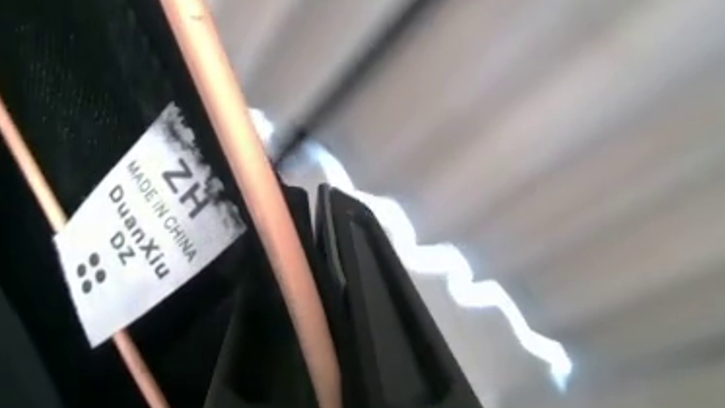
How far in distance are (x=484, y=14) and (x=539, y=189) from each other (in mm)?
433

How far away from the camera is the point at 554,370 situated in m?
1.622

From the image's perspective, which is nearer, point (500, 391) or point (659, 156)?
point (659, 156)

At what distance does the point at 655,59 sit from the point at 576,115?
168 mm

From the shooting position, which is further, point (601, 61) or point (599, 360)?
point (599, 360)

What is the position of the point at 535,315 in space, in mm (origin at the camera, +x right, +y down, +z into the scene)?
(440, 291, 1714)

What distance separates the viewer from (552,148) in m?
1.362

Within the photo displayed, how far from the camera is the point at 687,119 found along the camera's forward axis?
1.209m

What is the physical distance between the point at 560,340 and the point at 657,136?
0.630 meters

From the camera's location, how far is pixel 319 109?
5.018 ft

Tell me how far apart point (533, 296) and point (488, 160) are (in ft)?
1.405

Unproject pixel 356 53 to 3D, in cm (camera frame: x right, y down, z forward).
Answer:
(-1.8, -32.3, 137.4)

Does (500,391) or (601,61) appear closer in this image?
(601,61)

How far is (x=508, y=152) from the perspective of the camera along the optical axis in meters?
1.429

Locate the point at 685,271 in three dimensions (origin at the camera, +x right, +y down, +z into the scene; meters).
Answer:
(0.657, 0.140, 1.410)

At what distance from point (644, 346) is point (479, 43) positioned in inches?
29.54

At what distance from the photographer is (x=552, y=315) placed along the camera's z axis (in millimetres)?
1674

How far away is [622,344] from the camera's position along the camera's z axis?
1491mm

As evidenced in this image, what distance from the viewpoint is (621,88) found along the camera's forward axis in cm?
121.5

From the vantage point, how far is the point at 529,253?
1591 mm

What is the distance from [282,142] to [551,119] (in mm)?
640
